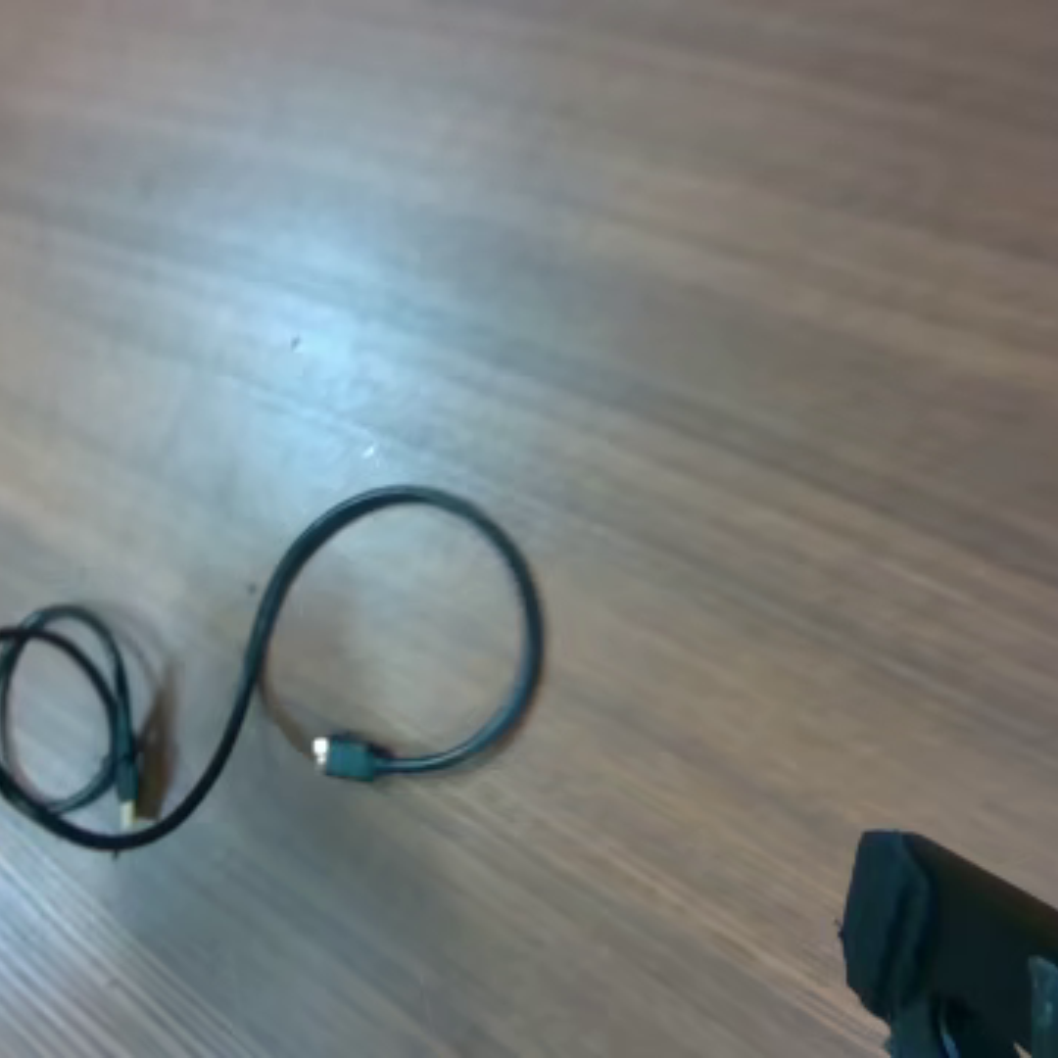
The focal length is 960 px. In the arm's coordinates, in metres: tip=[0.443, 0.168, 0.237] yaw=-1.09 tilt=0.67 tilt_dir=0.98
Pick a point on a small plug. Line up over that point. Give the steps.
Small plug: at (345, 753)
Where the gripper would land: (674, 734)
Error right in the picture ≈ -0.123 m
Error up in the picture ≈ -0.010 m
Picture right, in the arm's axes = (cos(yaw), sin(yaw)) = (cos(-1.09), sin(-1.09)) = (0.462, -0.887)
Picture up, in the arm's axes = (-sin(yaw), cos(yaw)) = (0.887, 0.462)
Move = error right × picture right + error up × picture up = -0.123 × (0.462, -0.887) + (-0.010) × (0.887, 0.462) = (-0.066, 0.104) m
New position = tip + move = (0.443, 0.168) + (-0.066, 0.104) = (0.377, 0.272) m
Distance to move = √((-0.066)² + 0.104²) = 0.123 m
Already lined up (within 0.02 m)? 0.123 ≥ 0.02, so no
